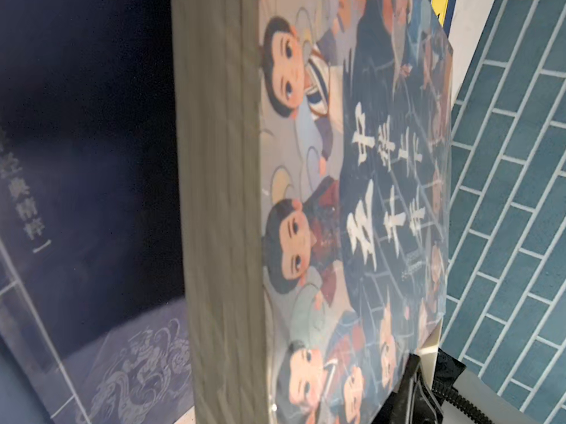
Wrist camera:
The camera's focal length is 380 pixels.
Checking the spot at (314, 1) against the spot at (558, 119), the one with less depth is the spot at (314, 1).
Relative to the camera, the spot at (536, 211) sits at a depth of sixty-eight centimetres.
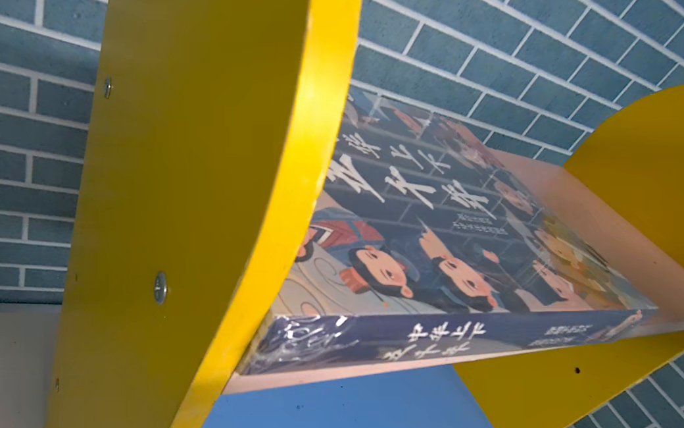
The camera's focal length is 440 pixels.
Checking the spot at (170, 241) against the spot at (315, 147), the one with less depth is the spot at (315, 147).
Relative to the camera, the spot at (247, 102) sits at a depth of ten centimetres.
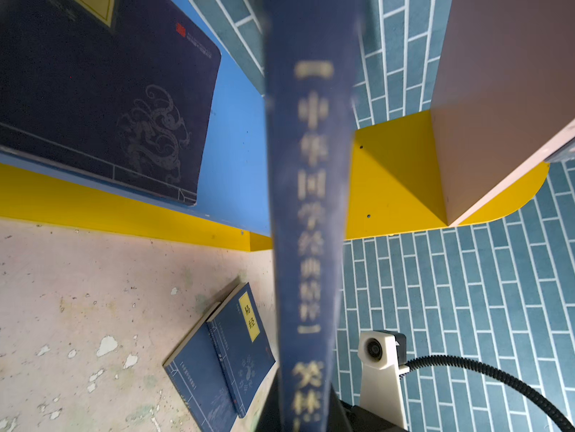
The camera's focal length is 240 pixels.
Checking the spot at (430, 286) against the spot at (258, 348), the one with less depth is the spot at (258, 348).
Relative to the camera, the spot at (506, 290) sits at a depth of sixty-three centimetres.
